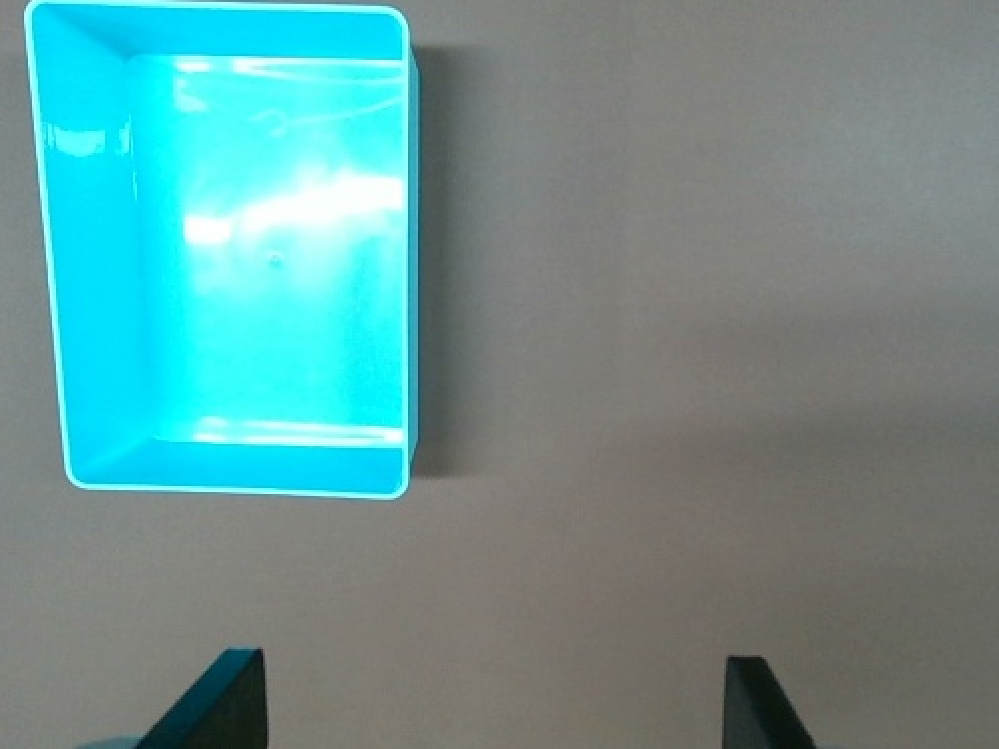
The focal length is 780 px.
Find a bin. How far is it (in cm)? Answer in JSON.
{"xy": [228, 247], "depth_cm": 60.7}
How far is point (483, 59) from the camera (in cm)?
57.9
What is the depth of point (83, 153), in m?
0.55
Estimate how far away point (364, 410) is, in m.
0.63
